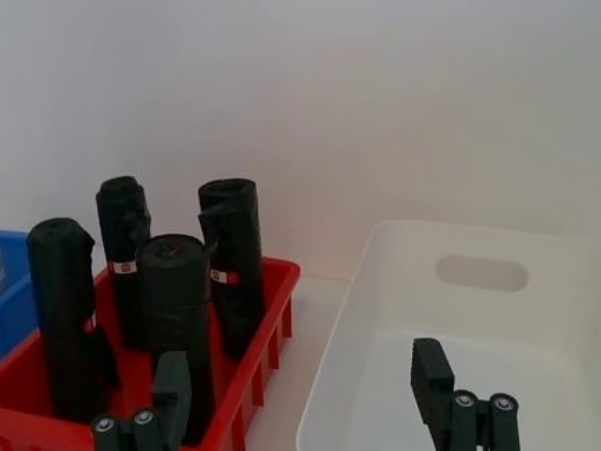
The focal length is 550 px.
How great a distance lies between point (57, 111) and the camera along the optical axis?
24.77 inches

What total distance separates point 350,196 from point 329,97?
0.355ft

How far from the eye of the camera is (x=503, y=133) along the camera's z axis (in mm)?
514

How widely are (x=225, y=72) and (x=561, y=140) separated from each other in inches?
13.12

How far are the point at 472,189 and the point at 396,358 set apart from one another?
0.602ft

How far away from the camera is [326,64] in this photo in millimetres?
528

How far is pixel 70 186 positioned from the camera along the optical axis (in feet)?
2.206

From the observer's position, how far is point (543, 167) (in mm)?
519

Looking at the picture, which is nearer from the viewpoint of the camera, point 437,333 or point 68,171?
point 437,333

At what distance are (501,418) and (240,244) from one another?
1.054 feet

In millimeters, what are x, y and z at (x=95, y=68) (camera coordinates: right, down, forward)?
(-229, -175, 594)

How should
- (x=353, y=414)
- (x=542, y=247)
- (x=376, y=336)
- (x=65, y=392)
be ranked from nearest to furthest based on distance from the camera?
(x=65, y=392)
(x=353, y=414)
(x=542, y=247)
(x=376, y=336)

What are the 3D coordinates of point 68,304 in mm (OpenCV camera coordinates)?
(-159, 54, 375)

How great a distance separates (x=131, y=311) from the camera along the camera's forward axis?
1.609 ft

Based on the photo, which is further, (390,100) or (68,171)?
(68,171)

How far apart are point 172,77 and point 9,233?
9.47 inches

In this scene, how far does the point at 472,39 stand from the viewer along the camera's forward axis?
19.07 inches

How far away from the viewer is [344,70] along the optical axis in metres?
0.527

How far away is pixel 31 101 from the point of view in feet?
2.075

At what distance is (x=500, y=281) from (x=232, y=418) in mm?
276

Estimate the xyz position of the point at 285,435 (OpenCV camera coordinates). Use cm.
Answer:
(-1.2, 16.1, 42.9)

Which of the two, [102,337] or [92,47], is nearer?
[102,337]

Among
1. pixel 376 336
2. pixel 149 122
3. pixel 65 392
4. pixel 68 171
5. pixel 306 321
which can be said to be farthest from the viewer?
pixel 68 171
